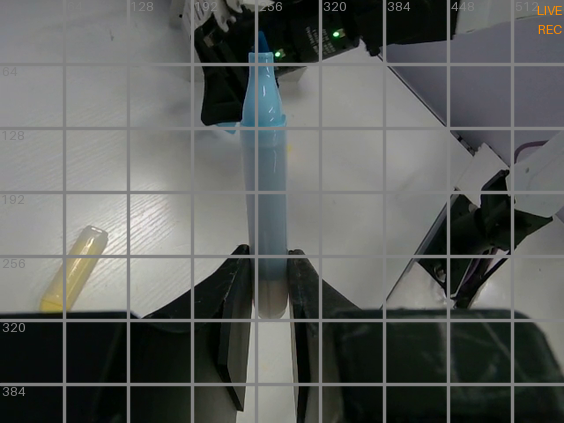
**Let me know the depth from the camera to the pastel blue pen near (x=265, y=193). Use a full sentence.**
The range from the camera to the pastel blue pen near (x=265, y=193) is 11.9 cm.

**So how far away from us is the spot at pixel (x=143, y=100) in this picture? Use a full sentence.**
In this image, the depth of the spot at pixel (x=143, y=100) is roughly 43.2 cm.

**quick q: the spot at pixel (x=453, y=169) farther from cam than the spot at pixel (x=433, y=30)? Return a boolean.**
true

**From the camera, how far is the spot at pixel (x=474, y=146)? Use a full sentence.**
Measured from the camera, the spot at pixel (x=474, y=146) is 76.0 cm away.

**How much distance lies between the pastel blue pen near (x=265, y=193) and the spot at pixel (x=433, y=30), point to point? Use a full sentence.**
The Euclidean distance from the pastel blue pen near (x=265, y=193) to the spot at pixel (x=433, y=30) measures 23.8 cm.

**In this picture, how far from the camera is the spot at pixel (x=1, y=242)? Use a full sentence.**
In camera coordinates, the spot at pixel (x=1, y=242) has a depth of 30.7 cm.

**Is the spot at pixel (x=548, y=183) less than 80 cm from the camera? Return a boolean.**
true

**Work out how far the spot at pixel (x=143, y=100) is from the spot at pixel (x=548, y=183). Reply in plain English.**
Straight-line distance, the spot at pixel (x=143, y=100) to the spot at pixel (x=548, y=183): 49.8 cm.

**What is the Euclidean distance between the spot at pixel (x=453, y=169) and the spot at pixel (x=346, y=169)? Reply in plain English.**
Straight-line distance, the spot at pixel (x=453, y=169) to the spot at pixel (x=346, y=169): 25.6 cm.

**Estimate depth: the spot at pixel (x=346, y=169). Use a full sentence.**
In camera coordinates, the spot at pixel (x=346, y=169) has a depth of 53.1 cm.

